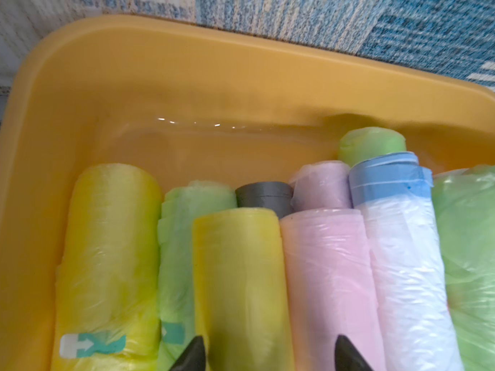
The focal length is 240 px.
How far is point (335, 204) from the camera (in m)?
0.15
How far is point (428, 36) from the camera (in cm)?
19.1
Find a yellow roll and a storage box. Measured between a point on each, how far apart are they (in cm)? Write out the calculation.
Yellow roll: pixel (244, 290), depth ≈ 9.5 cm
Storage box: pixel (87, 74), depth ≈ 13.1 cm
Offset across the image ≈ 13.3 cm
Depth offset = 13.1 - 9.5 = 3.6 cm
Total distance = √(offset across the image² + depth offset²) = √(13.3² + 3.6²) = 13.8 cm
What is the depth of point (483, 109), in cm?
19.8
